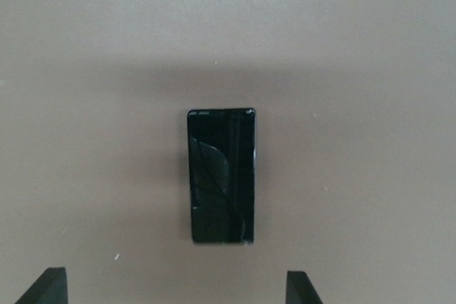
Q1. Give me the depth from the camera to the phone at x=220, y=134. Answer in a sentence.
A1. The depth is 386 millimetres.

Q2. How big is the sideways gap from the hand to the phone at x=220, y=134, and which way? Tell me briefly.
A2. 29 millimetres to the right, approximately.

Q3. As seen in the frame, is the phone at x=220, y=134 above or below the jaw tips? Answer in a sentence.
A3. The phone at x=220, y=134 appears above the jaw tips in the frame.

